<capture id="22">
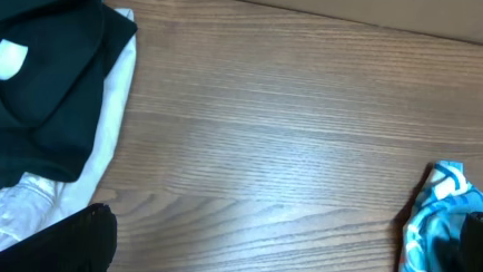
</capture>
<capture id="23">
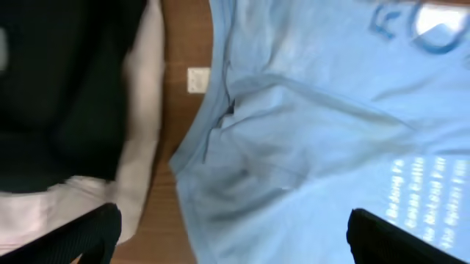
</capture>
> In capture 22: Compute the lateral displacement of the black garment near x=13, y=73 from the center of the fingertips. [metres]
0.217 m to the left, approximately.
